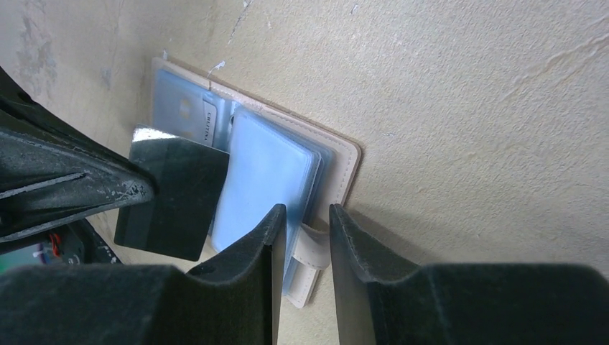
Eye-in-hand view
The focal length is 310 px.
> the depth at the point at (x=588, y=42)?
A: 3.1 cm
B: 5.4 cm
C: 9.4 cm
C
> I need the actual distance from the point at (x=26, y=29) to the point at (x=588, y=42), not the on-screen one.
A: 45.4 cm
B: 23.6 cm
A
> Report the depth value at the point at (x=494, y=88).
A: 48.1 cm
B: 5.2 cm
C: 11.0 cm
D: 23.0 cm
C
